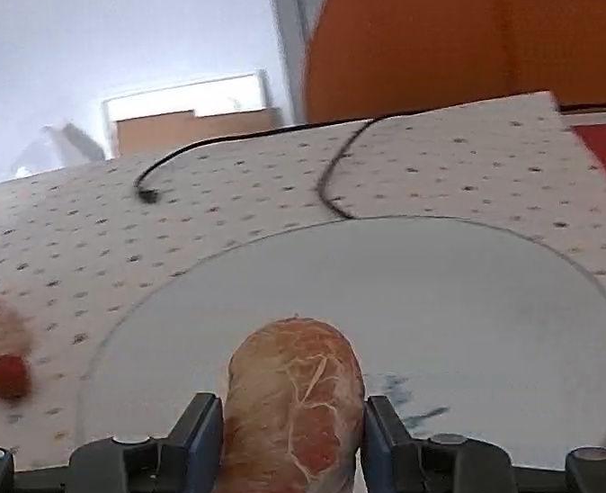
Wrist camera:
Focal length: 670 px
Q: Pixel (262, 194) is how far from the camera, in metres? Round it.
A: Approx. 0.49 metres
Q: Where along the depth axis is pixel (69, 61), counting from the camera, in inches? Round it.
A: Approx. 71 inches
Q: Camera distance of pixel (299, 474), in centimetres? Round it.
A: Approx. 12 centimetres
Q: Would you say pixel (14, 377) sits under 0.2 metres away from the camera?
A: No
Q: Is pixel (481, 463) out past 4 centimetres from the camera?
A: Yes
